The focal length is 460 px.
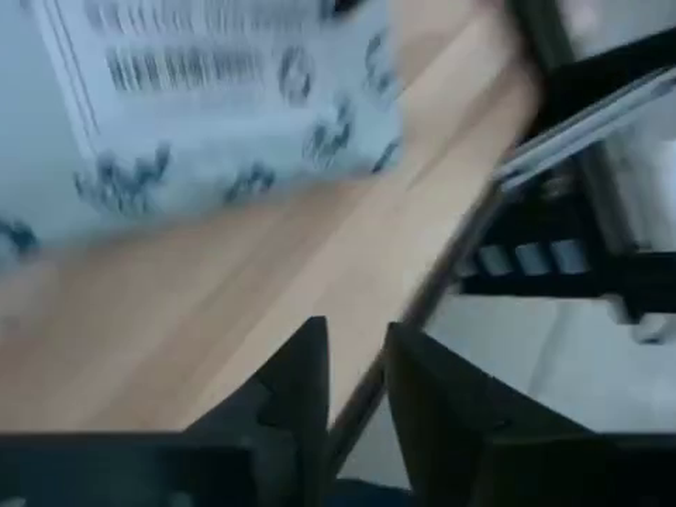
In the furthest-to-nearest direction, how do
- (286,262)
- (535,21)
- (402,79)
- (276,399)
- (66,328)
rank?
(535,21) → (402,79) → (286,262) → (66,328) → (276,399)

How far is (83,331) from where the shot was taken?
0.546 ft

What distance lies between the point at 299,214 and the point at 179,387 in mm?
107

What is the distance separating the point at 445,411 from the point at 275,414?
2.5cm

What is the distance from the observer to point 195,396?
0.20 meters

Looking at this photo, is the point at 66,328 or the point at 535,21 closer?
the point at 66,328

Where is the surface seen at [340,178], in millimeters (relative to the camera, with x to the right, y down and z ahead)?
(1, -44, 267)

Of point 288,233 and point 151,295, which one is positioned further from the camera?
point 288,233

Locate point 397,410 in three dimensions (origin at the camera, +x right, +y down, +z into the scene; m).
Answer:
(0.012, 0.031, 0.091)

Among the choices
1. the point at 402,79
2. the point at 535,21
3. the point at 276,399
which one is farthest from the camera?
the point at 535,21

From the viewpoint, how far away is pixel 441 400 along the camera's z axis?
0.07m

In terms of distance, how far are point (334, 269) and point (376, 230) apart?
4.6cm

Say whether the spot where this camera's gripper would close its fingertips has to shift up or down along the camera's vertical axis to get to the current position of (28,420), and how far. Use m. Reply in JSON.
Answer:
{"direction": "down", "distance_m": 0.038}

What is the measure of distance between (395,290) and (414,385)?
0.22m

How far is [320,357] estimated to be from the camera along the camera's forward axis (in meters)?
0.08

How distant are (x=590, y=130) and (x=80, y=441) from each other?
1.312 feet

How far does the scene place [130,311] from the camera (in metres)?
0.18

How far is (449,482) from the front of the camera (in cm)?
6.6

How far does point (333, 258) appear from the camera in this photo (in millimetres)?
264

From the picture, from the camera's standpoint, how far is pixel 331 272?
263 millimetres

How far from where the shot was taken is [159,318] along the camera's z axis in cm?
18.8

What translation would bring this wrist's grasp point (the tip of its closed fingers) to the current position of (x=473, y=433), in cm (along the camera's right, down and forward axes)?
(1.3, 0.3, -5.1)

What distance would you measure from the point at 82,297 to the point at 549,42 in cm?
43.9

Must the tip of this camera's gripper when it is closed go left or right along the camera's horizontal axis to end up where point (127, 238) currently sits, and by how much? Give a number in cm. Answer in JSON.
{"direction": "left", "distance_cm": 9.0}

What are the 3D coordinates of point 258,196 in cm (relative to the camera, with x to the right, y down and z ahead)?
(-4.0, -2.9, 22.7)

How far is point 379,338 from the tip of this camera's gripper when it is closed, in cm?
18.5

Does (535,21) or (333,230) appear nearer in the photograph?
(333,230)
